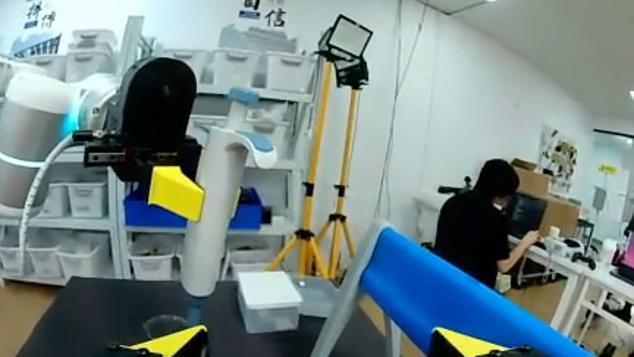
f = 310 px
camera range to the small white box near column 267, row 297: 54.9 centimeters
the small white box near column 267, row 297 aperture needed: 10.9 centimeters
